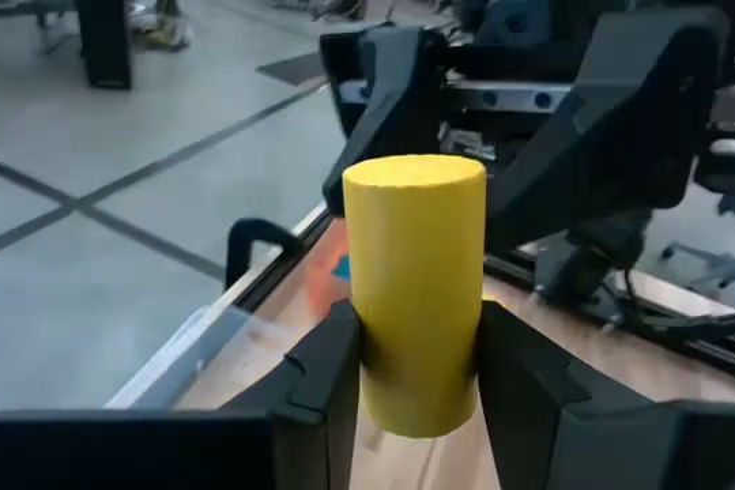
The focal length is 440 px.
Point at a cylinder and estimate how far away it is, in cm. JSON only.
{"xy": [415, 195], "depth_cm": 8.3}
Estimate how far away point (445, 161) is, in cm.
9.7
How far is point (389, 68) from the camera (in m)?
0.160
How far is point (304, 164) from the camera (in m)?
2.645
